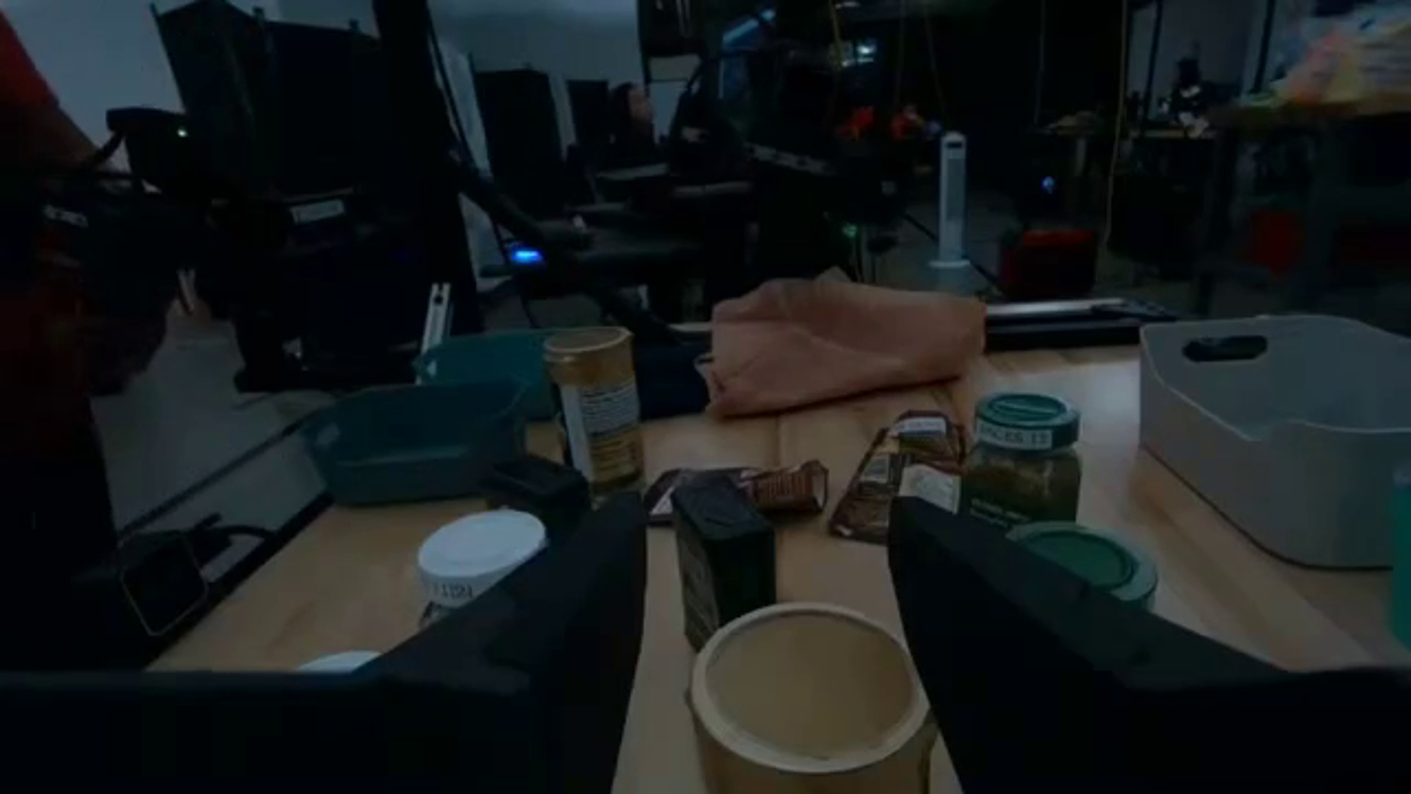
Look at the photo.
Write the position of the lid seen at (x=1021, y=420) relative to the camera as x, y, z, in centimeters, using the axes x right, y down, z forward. (13.8, 0.9, 31.6)
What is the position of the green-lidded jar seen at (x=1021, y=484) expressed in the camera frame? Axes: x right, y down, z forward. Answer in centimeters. (13.8, 3.7, 31.7)
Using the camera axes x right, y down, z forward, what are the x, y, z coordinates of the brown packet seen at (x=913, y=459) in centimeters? (13.8, 4.0, 48.5)
